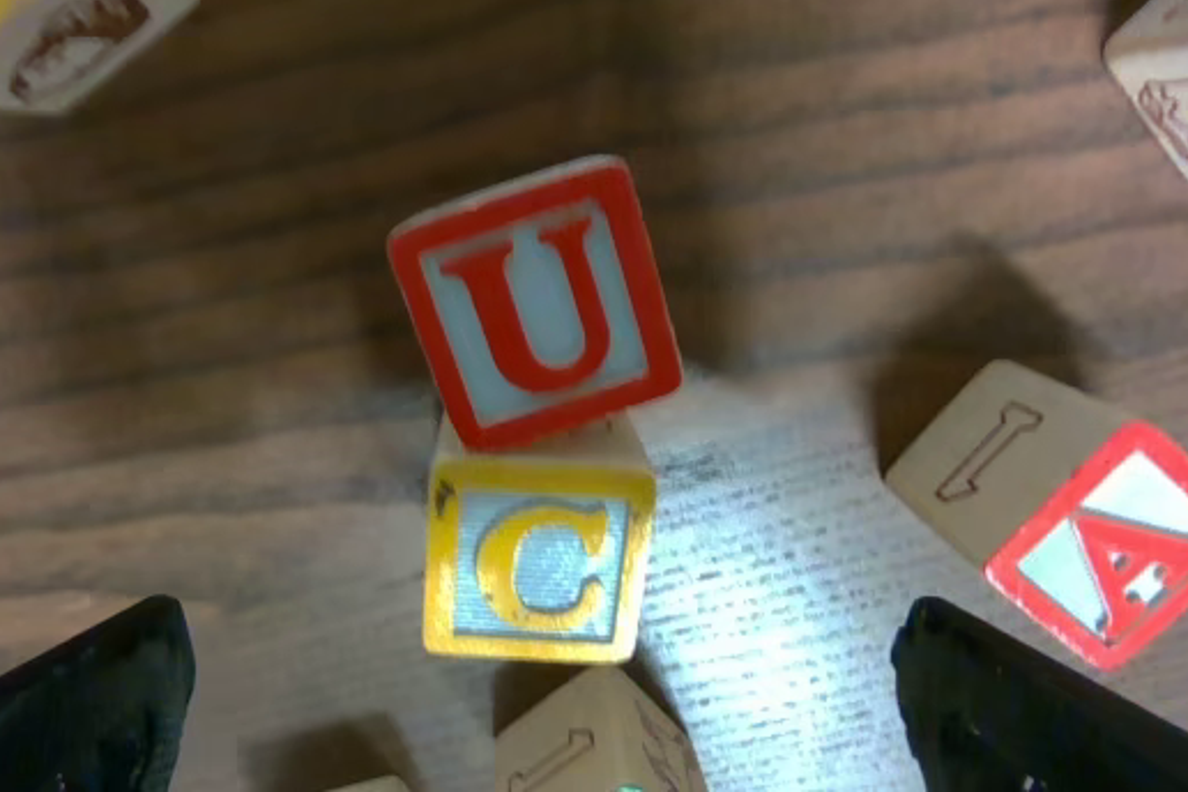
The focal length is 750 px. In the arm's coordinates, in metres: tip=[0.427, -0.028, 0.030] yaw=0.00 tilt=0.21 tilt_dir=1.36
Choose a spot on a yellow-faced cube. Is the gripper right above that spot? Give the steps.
Yellow-faced cube: at (539, 507)
Where the gripper would land: (527, 611)
Gap right in the image ≈ 0.001 m
Gap up in the image ≈ 0.016 m
Image right, in the arm's axes = (cos(yaw), sin(yaw)) = (cos(0.00), sin(0.00)) = (1.000, 0.000)
Image up, in the arm's axes = (-sin(yaw), cos(yaw)) = (0.000, 1.000)
Move = gap right × image right + gap up × image up = 0.001 × (1.000, 0.000) + 0.016 × (0.000, 1.000) = (0.001, 0.016) m
Target = tip + move = (0.427, -0.028) + (0.001, 0.016) = (0.428, -0.012) m
Length of the move = √(0.001² + 0.016²) = 0.016 m
Lined up (within 0.02 m)? 0.016 < 0.02, so yes
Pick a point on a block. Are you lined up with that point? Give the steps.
Block: at (1101, 530)
Where the gripper would land: (527, 611)
Gap right in the image ≈ 0.079 m
Gap up in the image ≈ 0.012 m
Image right, in the arm's axes = (cos(yaw), sin(yaw)) = (cos(0.00), sin(0.00)) = (1.000, 0.000)
Image up, in the arm's axes = (-sin(yaw), cos(yaw)) = (0.000, 1.000)
Move = gap right × image right + gap up × image up = 0.079 × (1.000, 0.000) + 0.012 × (0.000, 1.000) = (0.079, 0.012) m
Target = tip + move = (0.427, -0.028) + (0.079, 0.012) = (0.506, -0.016) m
Length of the move = √(0.079² + 0.012²) = 0.080 m
Lined up (within 0.02 m)? 0.080 ≥ 0.02, so no
